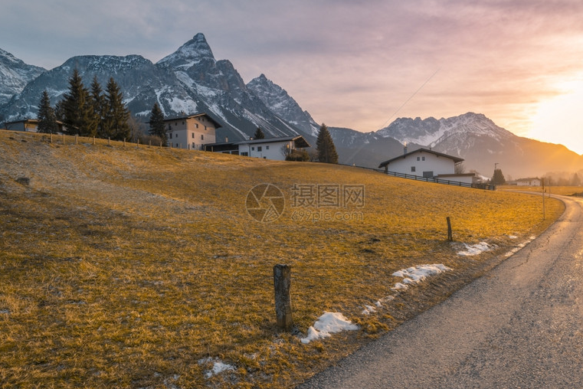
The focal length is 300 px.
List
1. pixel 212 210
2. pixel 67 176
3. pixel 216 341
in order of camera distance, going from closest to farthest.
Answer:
pixel 216 341 < pixel 212 210 < pixel 67 176

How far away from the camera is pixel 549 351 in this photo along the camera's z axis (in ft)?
19.5

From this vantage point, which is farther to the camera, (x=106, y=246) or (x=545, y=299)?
(x=106, y=246)

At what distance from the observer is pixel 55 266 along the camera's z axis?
10.8m

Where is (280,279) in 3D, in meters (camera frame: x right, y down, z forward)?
(-0.25, 1.99, 7.00)

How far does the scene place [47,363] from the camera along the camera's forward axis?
584 cm

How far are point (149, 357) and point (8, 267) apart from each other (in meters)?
8.21

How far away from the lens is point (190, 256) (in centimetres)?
1275

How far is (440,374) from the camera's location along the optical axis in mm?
5362

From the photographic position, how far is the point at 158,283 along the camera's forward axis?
9963 mm

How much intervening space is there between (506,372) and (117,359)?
24.1 feet

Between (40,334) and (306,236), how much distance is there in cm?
1251

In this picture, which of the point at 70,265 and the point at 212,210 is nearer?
the point at 70,265

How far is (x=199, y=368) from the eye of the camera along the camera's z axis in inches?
220

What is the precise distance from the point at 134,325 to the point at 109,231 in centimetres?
1002

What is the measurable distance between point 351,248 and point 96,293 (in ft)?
34.4

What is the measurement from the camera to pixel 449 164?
68.9 metres

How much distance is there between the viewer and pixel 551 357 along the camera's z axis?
572 centimetres

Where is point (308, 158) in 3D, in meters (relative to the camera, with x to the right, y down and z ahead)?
(4.51, -9.19, 77.95)

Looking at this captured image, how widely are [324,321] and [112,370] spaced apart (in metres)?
4.49

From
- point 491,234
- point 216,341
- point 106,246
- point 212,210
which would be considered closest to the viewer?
point 216,341

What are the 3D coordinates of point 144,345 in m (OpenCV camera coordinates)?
(-3.04, 3.15, 6.37)
